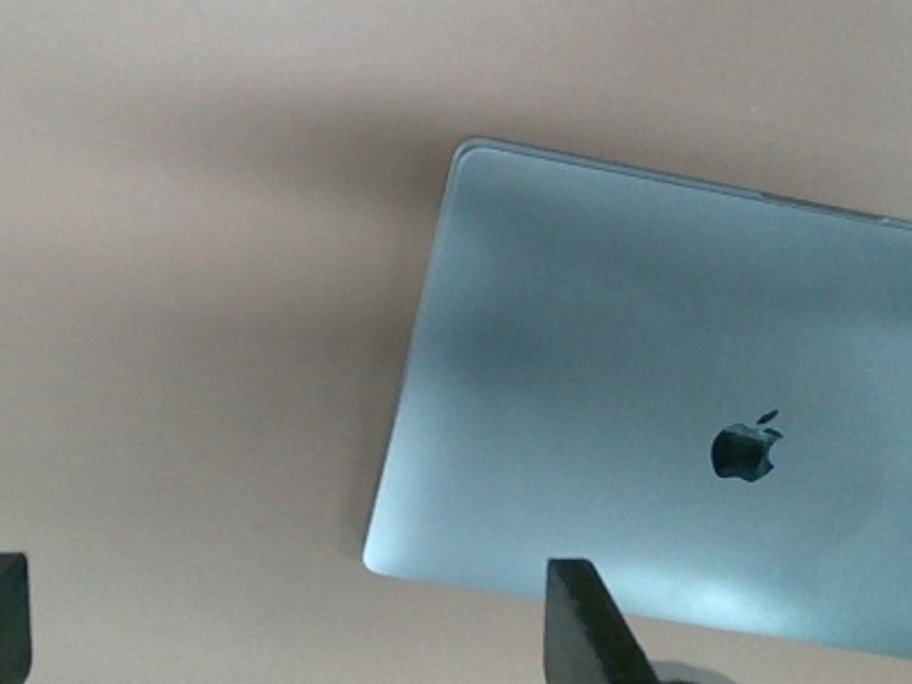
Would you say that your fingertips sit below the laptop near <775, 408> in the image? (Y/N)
Y
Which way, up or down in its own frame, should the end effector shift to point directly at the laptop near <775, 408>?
down
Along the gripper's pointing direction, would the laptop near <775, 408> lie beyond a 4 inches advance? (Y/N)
Y
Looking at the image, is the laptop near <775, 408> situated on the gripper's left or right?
right
